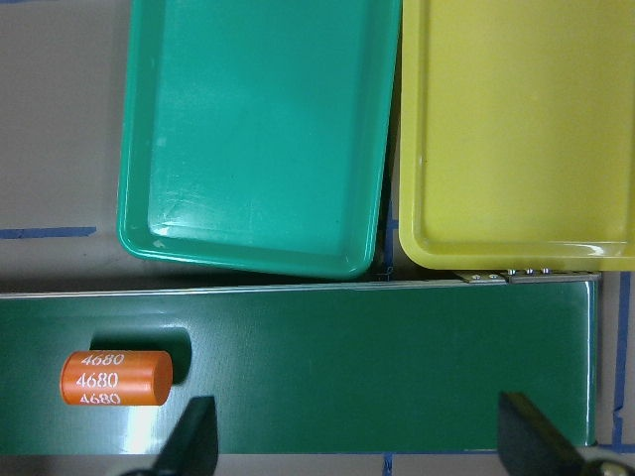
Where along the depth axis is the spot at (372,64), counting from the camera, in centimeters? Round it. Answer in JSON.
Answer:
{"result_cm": 44}
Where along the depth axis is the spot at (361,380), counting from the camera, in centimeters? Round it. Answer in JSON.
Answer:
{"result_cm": 41}
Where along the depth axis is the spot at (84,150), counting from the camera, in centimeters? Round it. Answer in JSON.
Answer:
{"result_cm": 47}
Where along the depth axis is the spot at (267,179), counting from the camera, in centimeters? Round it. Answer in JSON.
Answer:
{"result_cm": 46}
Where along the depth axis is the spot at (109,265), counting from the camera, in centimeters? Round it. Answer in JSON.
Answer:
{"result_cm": 48}
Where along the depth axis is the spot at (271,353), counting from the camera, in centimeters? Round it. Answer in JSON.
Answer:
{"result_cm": 41}
